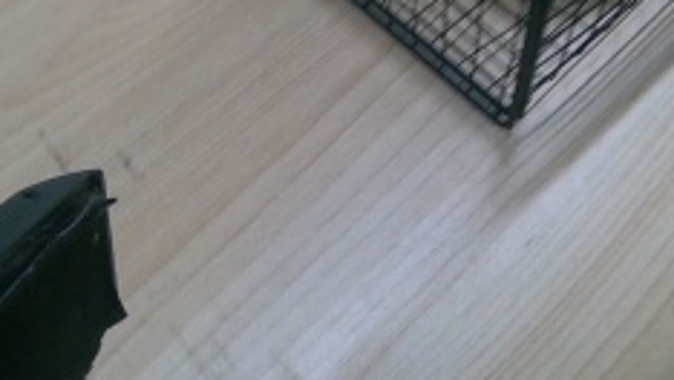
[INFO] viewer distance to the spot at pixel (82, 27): 10 in.
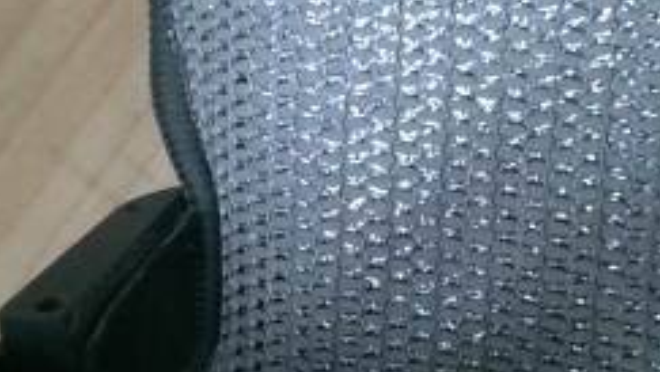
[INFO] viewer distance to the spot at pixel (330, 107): 3 in.
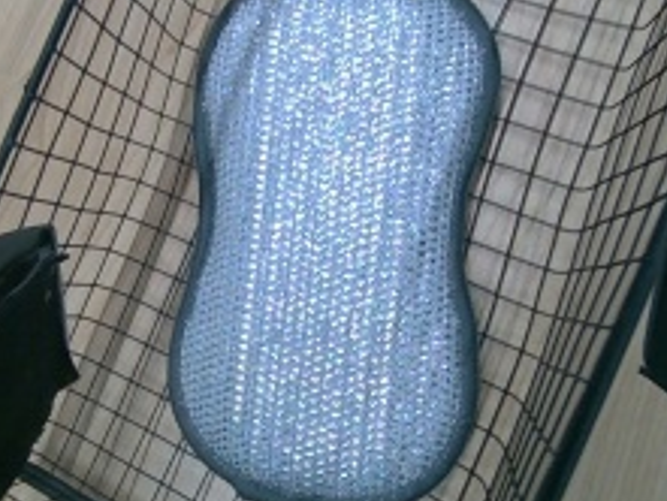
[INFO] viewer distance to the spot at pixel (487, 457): 8 in.
